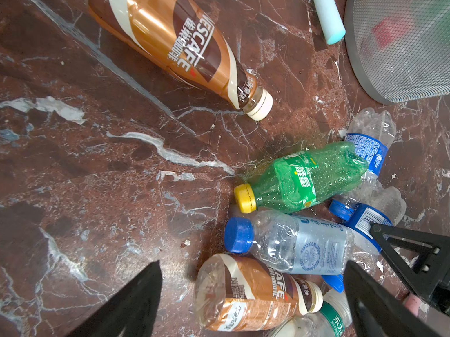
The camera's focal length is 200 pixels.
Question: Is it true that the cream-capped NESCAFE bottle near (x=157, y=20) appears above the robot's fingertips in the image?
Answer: yes

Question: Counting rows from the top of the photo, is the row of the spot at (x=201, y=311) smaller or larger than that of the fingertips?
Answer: larger

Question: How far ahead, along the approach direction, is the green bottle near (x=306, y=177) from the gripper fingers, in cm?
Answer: about 11.7 centimetres

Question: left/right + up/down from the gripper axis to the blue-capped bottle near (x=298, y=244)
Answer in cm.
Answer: right: 5.0 centimetres and down: 7.5 centimetres

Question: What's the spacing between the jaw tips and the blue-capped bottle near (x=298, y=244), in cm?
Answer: about 12.3 centimetres

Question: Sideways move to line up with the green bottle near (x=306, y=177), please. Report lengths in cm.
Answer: right: 6.0 centimetres

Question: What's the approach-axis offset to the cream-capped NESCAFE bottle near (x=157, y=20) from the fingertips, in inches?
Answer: about 4.2 inches

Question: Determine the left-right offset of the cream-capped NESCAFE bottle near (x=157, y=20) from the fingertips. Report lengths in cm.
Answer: left: 6.5 centimetres

